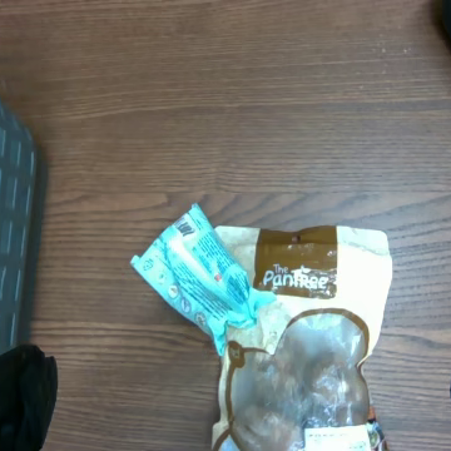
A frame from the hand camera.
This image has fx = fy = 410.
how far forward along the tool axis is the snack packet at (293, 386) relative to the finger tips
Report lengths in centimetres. 15.9 centimetres.
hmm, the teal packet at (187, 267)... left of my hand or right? Left.
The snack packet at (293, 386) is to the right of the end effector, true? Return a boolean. True
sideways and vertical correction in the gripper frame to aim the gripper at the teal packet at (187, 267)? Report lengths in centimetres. 4.5 centimetres to the left and 10.5 centimetres down.
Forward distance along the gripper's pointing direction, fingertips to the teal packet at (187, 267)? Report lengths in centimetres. 21.5 centimetres.
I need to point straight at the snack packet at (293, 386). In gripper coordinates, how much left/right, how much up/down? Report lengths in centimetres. 4.0 centimetres to the right and 17.9 centimetres down.
